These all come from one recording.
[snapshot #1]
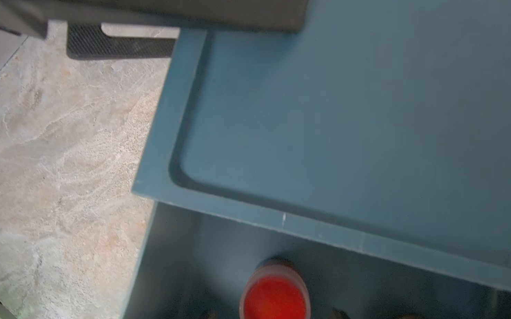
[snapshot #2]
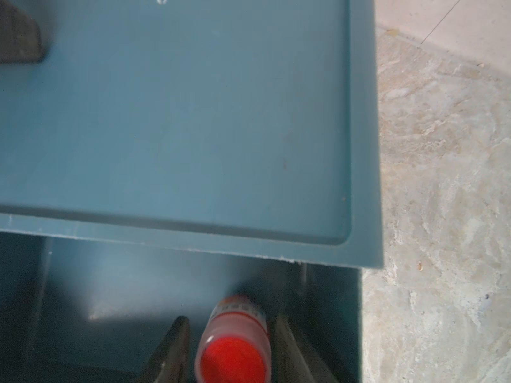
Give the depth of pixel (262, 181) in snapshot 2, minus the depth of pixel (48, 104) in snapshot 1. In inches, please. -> -11.5 in
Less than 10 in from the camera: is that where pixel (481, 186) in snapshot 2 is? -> no
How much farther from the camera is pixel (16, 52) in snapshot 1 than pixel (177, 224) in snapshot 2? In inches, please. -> 12.8 in
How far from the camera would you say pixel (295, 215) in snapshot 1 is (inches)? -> roughly 3.0 in
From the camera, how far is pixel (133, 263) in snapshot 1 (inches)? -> roughly 11.9 in
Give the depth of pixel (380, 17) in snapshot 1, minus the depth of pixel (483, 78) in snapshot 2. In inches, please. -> -10.9 in
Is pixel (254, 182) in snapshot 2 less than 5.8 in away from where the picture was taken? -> yes
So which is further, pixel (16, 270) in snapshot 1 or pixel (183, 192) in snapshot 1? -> pixel (16, 270) in snapshot 1
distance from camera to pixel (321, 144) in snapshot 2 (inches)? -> roughly 3.4 in
